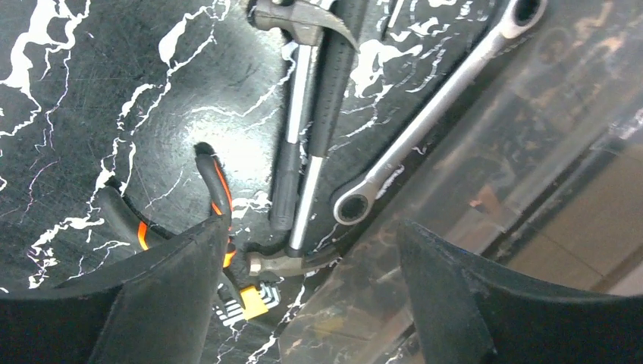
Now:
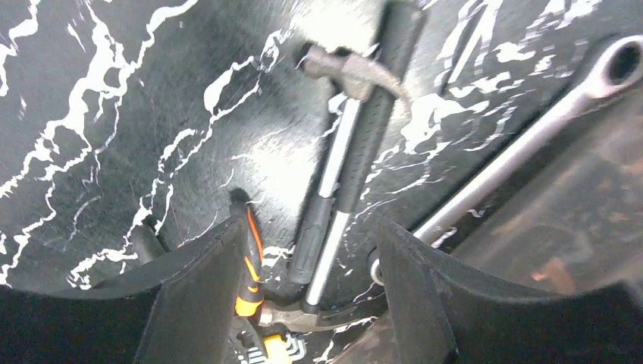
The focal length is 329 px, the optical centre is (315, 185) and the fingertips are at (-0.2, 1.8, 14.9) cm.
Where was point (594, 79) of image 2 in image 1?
[505, 21]
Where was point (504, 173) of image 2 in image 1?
[440, 111]
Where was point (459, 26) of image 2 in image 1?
out of view
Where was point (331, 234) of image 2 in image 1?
[308, 178]
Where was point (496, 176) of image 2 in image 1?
[433, 114]
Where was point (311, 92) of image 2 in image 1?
[264, 42]
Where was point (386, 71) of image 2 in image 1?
[333, 15]
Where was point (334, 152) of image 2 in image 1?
[294, 99]
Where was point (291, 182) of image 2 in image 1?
[253, 131]
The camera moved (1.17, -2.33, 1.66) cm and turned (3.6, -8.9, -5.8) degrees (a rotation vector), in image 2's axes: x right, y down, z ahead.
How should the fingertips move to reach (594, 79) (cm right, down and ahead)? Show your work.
Match in image 1: (505, 21)
Lens distortion: small
With the camera's turn undone = (505, 21) rotated by (-3.6, 8.9, 5.8) degrees = (590, 53)
Parallax in y = 53 - 79 = -26 px
Pixels from centre = 53 - 185 = -132 px
Depth = (focal length * move down - pixels from centre * move ahead) / parallax = (329 * (-2.33) - (-132) * 1.66) / (-26) = (-766.57 - (-219.12)) / (-26) = -547.45 / (-26) = 21.1 cm
Right of the camera ≈ 18.2 cm
Down from the camera ≈ -6.9 cm
From the fingertips = (right, down, depth) - fingertips = (18.2, -6.9, 21.1) - (-0.2, 1.8, 14.9) = (18.4, -8.7, 6.2) cm
Between the fingers? no
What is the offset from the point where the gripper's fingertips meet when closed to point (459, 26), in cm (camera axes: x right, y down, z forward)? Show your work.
Match in image 1: out of view, so can't triangulate
Depth by eye ≈ 18.6 cm
Right of the camera = (x - centre x) * depth / focal length = (459 - 315) * 18.6 / 329 = 8.1 cm
Down from the camera = (y - centre y) * depth / focal length = (26 - 185) * 18.6 / 329 = -9.0 cm
From the fingertips = (right, down, depth) - fingertips = (8.1, -9.0, 18.6) - (-0.2, 1.8, 14.9) = (8.3, -10.8, 3.7) cm
Between the fingers? no
